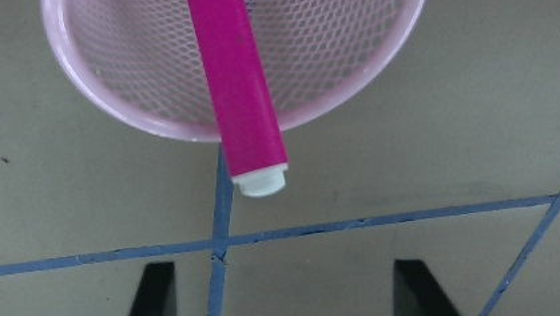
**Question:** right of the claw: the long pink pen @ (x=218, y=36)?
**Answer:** No

